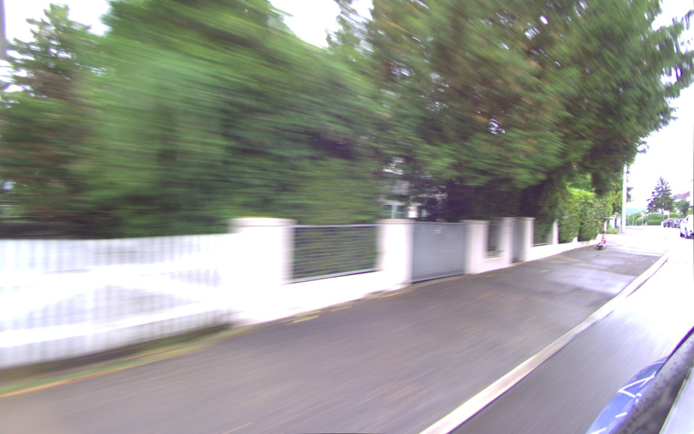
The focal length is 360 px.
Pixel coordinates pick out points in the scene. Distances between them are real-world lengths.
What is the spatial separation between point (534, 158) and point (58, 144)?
963cm

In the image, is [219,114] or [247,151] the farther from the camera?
[247,151]

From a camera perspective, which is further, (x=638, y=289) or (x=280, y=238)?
(x=638, y=289)

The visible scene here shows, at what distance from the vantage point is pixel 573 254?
11.6 m

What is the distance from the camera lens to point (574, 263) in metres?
9.82

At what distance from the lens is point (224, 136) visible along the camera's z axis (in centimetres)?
422

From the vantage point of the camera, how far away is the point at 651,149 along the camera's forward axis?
806 centimetres

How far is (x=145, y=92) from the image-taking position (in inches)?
118

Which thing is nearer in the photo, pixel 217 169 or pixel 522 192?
pixel 217 169

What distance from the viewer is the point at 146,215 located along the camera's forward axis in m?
7.37

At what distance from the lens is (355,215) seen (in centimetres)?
561

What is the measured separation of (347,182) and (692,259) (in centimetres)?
1372

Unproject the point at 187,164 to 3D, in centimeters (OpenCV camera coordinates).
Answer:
(-179, -53, 414)

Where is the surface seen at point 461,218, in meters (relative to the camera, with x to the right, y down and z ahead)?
(2.96, 0.13, 8.90)

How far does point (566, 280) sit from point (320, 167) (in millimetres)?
5994

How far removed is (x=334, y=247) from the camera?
18.1ft

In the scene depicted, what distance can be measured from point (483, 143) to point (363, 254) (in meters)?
2.85

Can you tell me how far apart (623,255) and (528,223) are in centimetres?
449

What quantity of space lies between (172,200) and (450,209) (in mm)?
6423

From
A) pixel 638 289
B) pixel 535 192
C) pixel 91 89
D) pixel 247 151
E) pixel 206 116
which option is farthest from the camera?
pixel 535 192

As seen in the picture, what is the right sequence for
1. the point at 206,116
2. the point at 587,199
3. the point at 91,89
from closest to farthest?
1. the point at 91,89
2. the point at 206,116
3. the point at 587,199

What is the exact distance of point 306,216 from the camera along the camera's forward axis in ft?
16.4

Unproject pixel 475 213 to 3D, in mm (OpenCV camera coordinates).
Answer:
(3024, 5, 8158)
